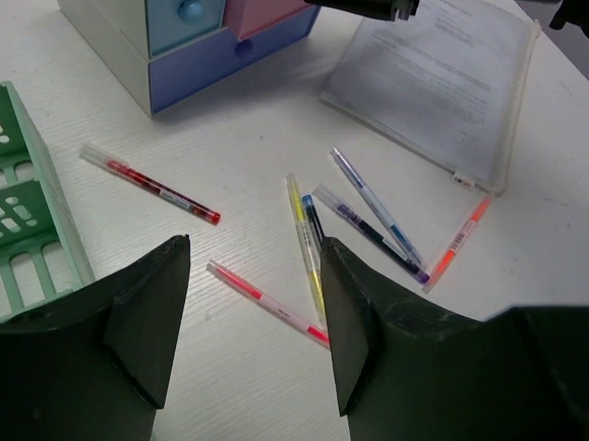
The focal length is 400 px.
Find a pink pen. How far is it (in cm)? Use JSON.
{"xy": [270, 304], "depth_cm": 34.1}
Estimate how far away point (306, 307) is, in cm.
35.3
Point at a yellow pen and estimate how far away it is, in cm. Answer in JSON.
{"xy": [310, 257], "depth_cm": 36.7}
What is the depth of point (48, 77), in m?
0.389
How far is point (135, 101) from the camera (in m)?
0.399
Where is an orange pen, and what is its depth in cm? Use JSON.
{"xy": [482, 207], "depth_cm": 44.0}
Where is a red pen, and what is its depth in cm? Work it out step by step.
Position in the image: (91, 153)
Endpoints: (81, 148), (219, 220)
Span in the image = sqrt((219 - 81)**2 + (220 - 148)**2) = 156 px
Physical span ~ 14.0 cm
Depth = focal length * physical span / span in the image = 400 * 14.0 / 156 = 35.9 cm
